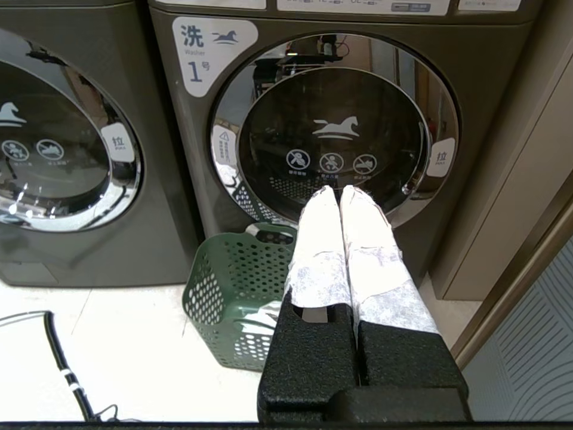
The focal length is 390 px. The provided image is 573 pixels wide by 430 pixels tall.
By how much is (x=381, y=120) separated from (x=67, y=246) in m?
0.921

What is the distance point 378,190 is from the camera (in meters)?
0.899

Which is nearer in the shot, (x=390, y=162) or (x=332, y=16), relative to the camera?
(x=332, y=16)

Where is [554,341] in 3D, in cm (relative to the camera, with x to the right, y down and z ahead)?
(37.0, 17.5, 51.2)

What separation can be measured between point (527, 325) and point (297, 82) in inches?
22.23

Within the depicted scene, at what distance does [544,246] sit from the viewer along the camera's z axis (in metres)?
0.480

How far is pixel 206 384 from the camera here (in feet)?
3.499

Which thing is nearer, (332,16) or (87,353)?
(332,16)

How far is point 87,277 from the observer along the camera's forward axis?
122.3cm

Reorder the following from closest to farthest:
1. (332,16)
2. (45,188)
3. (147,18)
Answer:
(332,16)
(147,18)
(45,188)

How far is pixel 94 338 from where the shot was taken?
116.5 cm

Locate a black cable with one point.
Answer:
(63, 364)

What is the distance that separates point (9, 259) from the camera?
3.825 ft

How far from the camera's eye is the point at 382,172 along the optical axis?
86.7 cm

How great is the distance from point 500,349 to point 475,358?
102mm

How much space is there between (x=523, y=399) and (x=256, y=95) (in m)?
0.698

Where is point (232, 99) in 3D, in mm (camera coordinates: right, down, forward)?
(-104, -225, 758)

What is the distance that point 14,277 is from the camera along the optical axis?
4.049 ft
